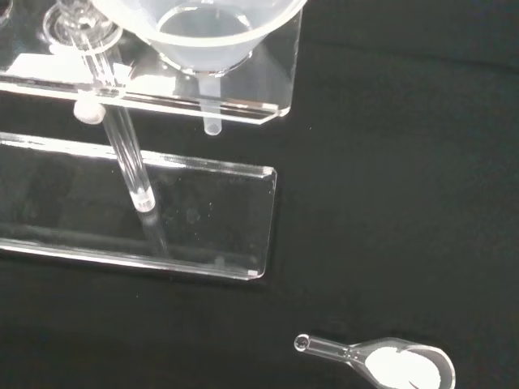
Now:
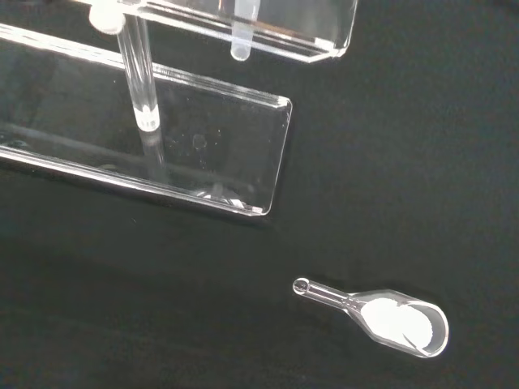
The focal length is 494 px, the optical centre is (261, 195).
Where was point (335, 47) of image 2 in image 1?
[278, 108]
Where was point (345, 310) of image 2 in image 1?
[349, 363]
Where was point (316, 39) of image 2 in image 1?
[263, 104]
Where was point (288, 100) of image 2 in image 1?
[272, 169]
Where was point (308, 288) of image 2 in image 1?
[308, 345]
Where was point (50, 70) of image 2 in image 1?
[55, 169]
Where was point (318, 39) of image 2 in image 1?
[265, 104]
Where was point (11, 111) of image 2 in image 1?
[21, 209]
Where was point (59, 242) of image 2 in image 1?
[68, 325]
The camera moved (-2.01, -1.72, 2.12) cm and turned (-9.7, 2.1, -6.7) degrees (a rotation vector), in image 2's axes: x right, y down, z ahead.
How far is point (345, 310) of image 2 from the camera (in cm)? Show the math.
In image 1: (349, 363)
Lens distortion: small
Corrected for the turn = (349, 363) rotated by (9.7, -2.1, 6.7) degrees = (313, 281)
Shift in x = 313 - 345 = -32 px
Pixels from centre = 313 - 261 = 52 px
Depth = (focal length * move right - pixels from centre * move ahead) / shift = (494 * (-2.01) - 52 * 2.12) / (-32) = (-992.94 - 110.24) / (-32) = -1103.18 / (-32) = 34.5 cm
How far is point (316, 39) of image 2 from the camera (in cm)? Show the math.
In image 1: (263, 104)
Lens distortion: small
Corrected for the turn = (263, 104) rotated by (9.7, -2.1, 6.7) degrees = (261, 14)
Shift in x = 261 - 316 = -55 px
Pixels from centre = 261 - 261 = 0 px
Depth = (focal length * move right - pixels from centre * move ahead) / shift = (494 * (-2.01) - 0 * 2.12) / (-55) = (-992.94 - 0) / (-55) = -992.94 / (-55) = 18.1 cm
